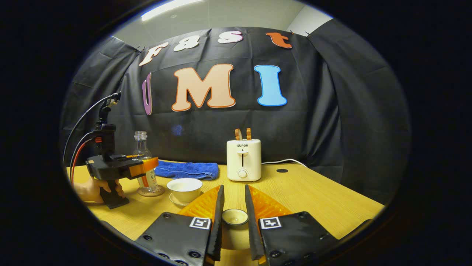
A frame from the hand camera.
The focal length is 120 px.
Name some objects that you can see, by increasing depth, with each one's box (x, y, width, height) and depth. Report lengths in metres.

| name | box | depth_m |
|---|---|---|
| clear glass bottle | [132, 131, 27, 62] | 0.237 |
| white bowl | [167, 178, 36, 24] | 0.252 |
| white toaster | [226, 139, 35, 42] | 0.398 |
| blue towel | [155, 160, 64, 20] | 0.447 |
| blue letter | [254, 65, 33, 41] | 0.596 |
| purple letter | [142, 73, 10, 42] | 0.605 |
| beige letter | [171, 64, 64, 48] | 0.606 |

